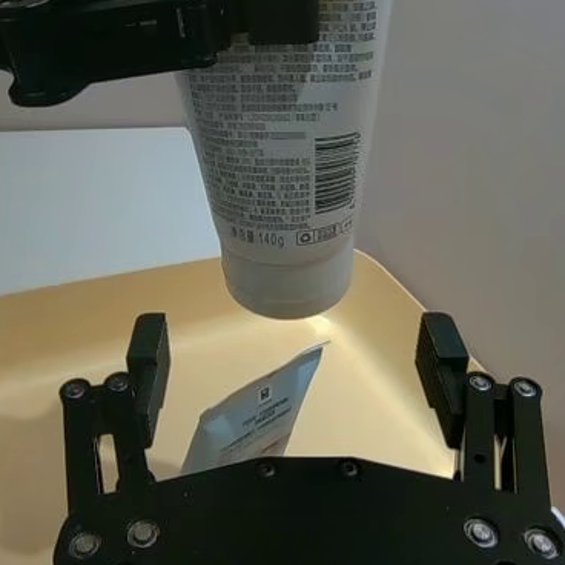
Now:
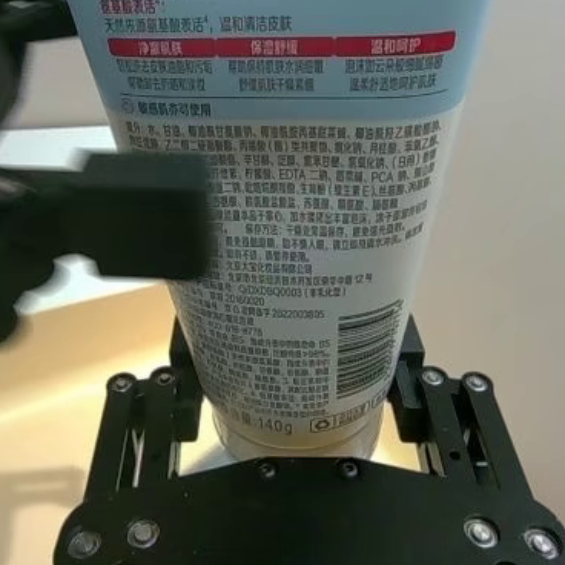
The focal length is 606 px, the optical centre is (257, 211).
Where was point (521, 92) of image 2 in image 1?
[560, 72]
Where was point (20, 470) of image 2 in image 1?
hidden
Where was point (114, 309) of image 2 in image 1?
[184, 276]
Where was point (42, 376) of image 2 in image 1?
[119, 336]
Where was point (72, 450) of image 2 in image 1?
hidden
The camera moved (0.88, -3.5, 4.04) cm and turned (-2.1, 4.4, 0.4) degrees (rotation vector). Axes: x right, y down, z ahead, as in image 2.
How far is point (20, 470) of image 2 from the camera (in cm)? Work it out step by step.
In image 1: hidden, so can't triangulate
Depth by eye ≈ 37.8 cm
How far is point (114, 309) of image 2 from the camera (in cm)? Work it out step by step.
In image 1: (184, 276)
Lens distortion: small
With the camera's turn undone = (184, 276) rotated by (2.1, -4.4, -0.4) degrees = (137, 255)
Parallax in y = 255 - 309 = -54 px
Pixels from centre = 255 - 211 = 44 px
Depth = (focal length * move down - pixels from centre * move ahead) / parallax = (606 * (-3.5) - 44 * 4.04) / (-54) = (-2121 - 177.76) / (-54) = -2298.76 / (-54) = 42.6 cm
